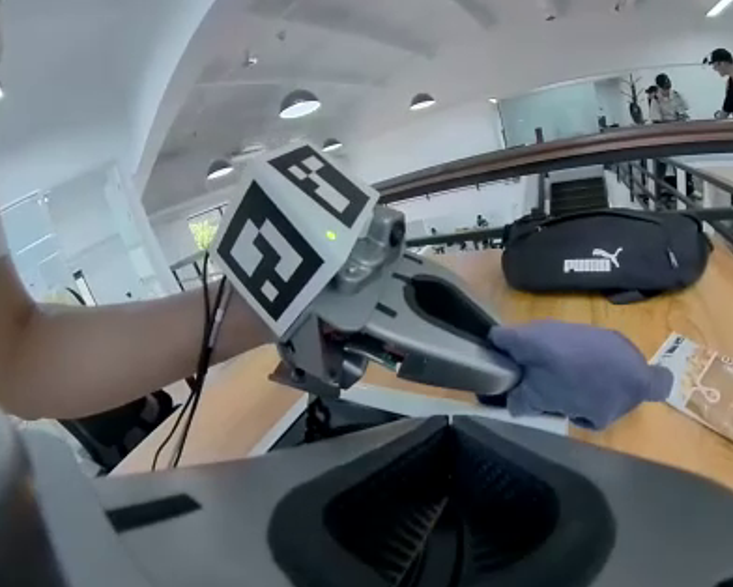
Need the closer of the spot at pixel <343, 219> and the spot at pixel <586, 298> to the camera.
spot at pixel <343, 219>
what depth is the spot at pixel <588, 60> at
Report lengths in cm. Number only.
288.9
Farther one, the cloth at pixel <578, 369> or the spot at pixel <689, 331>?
spot at pixel <689, 331>
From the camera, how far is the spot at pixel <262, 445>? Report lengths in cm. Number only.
26.7
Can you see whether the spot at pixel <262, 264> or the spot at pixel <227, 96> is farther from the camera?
spot at pixel <227, 96>
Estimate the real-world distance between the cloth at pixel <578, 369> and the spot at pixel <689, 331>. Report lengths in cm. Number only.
27.6
